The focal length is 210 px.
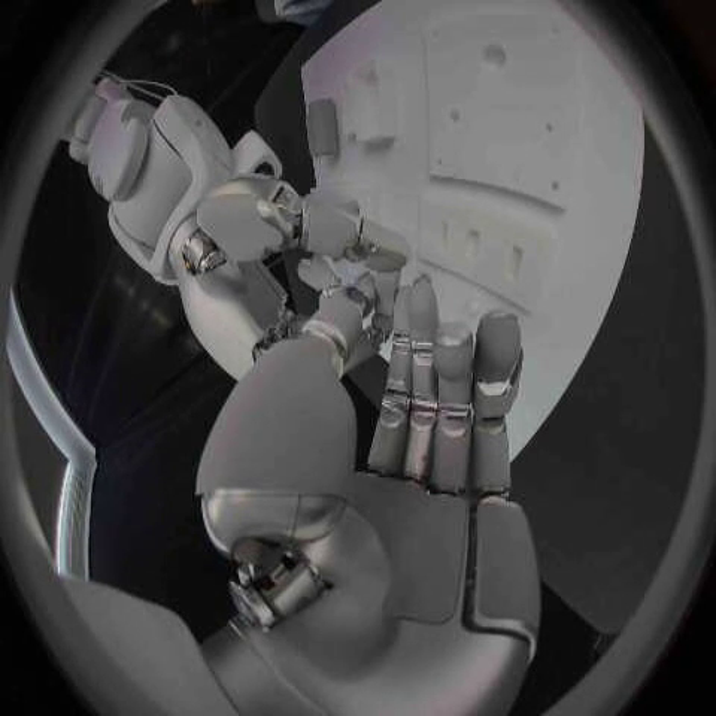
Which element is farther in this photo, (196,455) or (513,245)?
(196,455)

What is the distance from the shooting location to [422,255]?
0.194m

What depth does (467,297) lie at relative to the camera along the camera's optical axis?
0.568ft

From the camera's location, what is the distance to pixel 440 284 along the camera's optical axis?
193 mm

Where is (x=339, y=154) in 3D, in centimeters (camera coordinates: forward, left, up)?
(22.0, 2.7, 22.4)

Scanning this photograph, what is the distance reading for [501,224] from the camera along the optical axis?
4.66 inches

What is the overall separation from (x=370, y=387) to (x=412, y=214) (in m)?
0.325

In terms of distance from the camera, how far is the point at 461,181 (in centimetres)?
12.9

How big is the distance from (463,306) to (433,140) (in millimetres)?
127

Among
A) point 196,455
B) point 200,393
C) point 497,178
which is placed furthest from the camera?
point 200,393

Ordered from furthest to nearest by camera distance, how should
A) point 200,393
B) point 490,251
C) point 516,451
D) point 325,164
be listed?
1. point 200,393
2. point 325,164
3. point 516,451
4. point 490,251

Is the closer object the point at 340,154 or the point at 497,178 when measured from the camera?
the point at 497,178

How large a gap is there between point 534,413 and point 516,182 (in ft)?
0.548

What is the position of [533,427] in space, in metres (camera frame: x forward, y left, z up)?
(0.157, -0.181, -0.056)

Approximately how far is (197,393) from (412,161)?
1.437 m

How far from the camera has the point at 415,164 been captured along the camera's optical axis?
15.2 centimetres

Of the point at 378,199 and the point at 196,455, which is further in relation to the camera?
the point at 196,455

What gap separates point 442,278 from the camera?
18.8 cm

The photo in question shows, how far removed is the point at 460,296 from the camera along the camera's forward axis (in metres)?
0.180

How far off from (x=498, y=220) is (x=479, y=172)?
0.033m

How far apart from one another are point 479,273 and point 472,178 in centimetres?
6.5

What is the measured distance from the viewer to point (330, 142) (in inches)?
7.92

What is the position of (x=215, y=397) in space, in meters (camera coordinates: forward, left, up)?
(1.011, 0.850, -0.181)
